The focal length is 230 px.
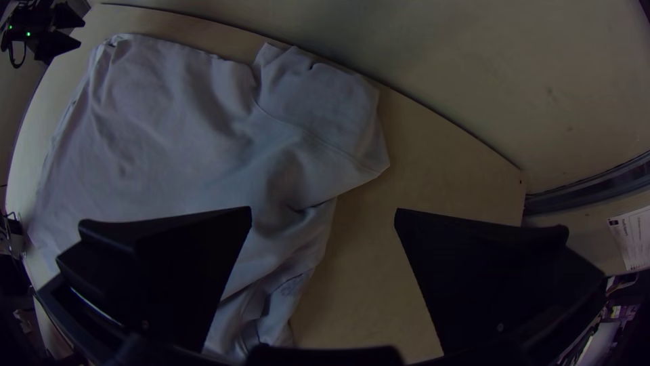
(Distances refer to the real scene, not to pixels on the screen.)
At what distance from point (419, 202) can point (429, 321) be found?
16.1 centimetres

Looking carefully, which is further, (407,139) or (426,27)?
(407,139)

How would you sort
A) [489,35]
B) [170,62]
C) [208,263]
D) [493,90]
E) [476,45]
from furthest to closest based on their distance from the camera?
[170,62] > [493,90] > [476,45] > [489,35] > [208,263]

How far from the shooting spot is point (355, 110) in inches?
9.62

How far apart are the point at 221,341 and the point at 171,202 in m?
0.17

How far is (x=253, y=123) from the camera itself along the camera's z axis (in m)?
0.25

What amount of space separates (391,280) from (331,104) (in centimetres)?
20.8

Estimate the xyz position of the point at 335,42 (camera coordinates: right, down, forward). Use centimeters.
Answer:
(1.5, -15.0, 28.6)

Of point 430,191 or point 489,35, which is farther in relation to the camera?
point 430,191

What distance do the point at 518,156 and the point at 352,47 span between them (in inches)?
12.71

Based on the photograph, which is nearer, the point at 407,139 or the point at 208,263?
the point at 208,263

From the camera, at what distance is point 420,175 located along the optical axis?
0.874ft

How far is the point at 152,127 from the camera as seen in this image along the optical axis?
0.24 meters

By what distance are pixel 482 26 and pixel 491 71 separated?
0.201ft

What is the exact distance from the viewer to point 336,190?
8.82 inches

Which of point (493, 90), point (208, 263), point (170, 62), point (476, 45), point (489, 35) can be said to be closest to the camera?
point (208, 263)

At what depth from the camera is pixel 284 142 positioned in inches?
8.67

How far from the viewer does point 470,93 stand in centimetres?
24.9

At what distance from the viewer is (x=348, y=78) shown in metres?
0.25

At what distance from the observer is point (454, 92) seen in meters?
0.26

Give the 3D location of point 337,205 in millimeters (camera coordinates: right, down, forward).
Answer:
(15, 55, 247)

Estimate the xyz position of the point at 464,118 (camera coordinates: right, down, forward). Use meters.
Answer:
(0.204, -0.052, 0.293)

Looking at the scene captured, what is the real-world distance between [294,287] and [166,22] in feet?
1.49
